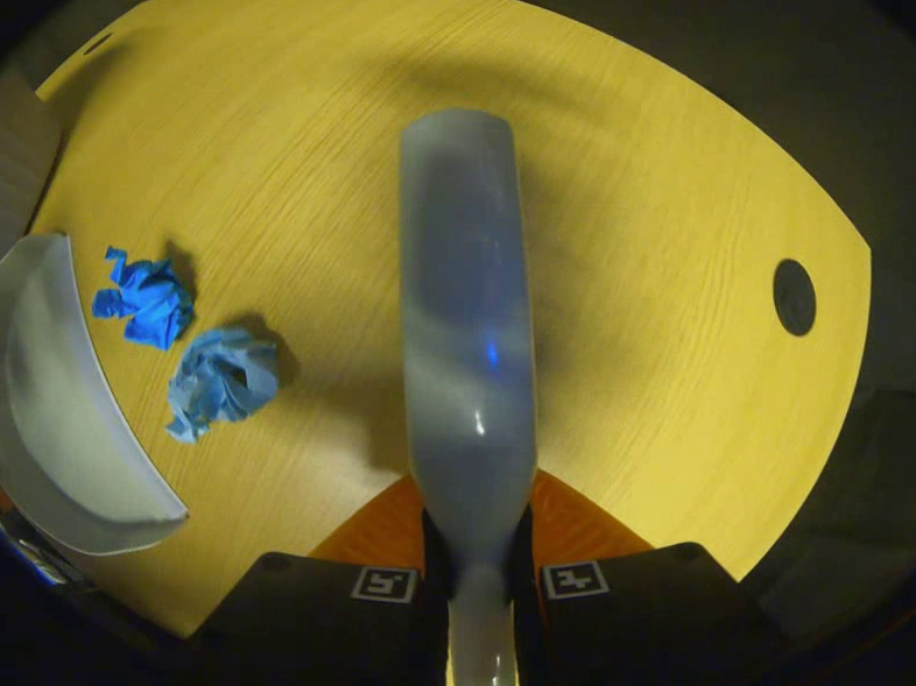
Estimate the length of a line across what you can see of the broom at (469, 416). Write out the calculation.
Actual size ≈ 3.5 cm
Edge pixels: (407, 420), (535, 413)
Apparent size = √((535 − 407)² + (420 − 413)²) = 128 px
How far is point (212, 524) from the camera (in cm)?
15.7
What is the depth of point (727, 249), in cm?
18.4
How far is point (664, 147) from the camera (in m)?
0.185
